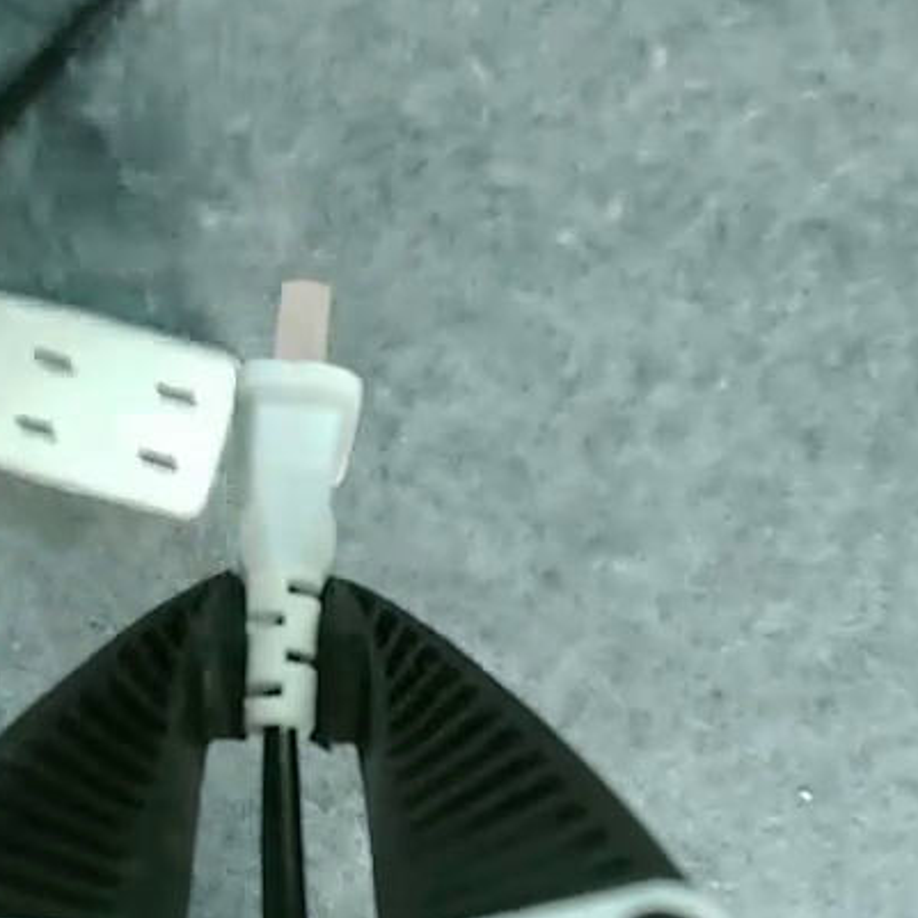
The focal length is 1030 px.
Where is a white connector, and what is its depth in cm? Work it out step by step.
Location: (74, 401)
Opposite edges: (43, 482), (91, 315)
Span in pixels = √((91 - 43)² + (482 - 315)²) = 174 px
True span ≈ 2.9 cm
Depth = focal length × true span / span in pixels = 1030 × 2.9 / 174 = 17.2 cm
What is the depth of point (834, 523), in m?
0.199
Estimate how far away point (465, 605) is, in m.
0.200
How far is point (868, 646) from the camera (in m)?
0.203
